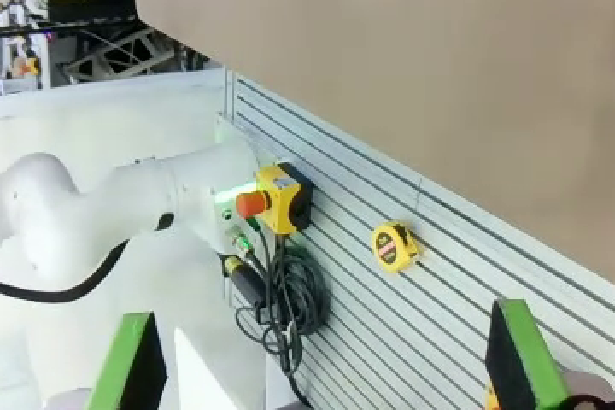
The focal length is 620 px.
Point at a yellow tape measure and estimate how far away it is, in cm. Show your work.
Location: (395, 250)
Edge pixels: (383, 224), (404, 267)
Apparent size = √((404 - 383)² + (267 - 224)²) = 48 px
Actual size ≈ 5.8 cm
Distance from the camera = focal length · actual size / apparent size = 620 · 5.8 / 48 = 74.9 cm
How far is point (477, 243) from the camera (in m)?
0.636
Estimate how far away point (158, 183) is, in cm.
94.2
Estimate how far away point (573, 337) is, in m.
0.538
